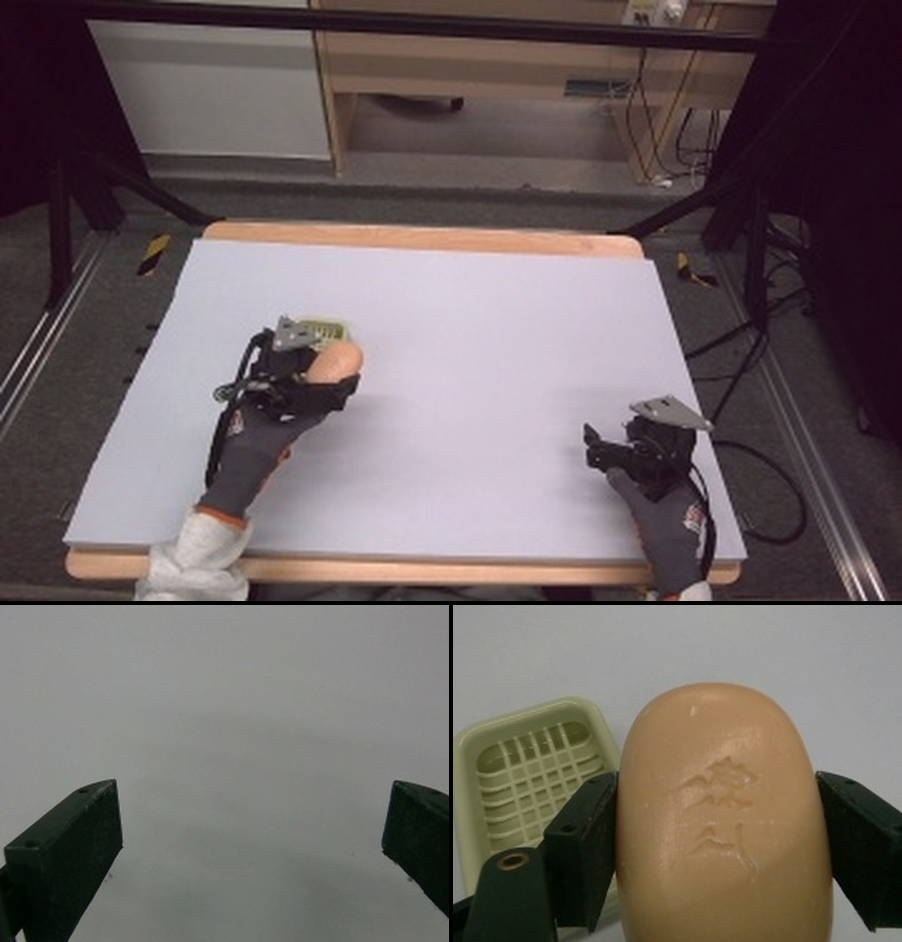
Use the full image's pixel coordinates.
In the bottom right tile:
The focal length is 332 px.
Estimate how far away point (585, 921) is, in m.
0.070
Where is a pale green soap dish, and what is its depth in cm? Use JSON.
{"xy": [523, 779], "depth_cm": 18.3}
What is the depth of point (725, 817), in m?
0.076
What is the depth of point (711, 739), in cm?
8.3
